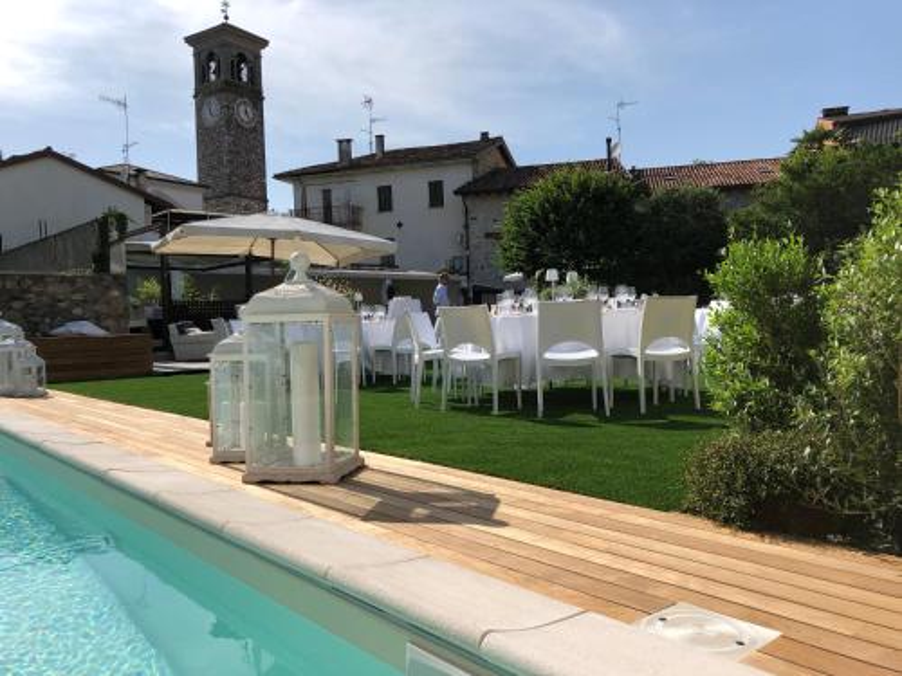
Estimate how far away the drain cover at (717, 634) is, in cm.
204.1
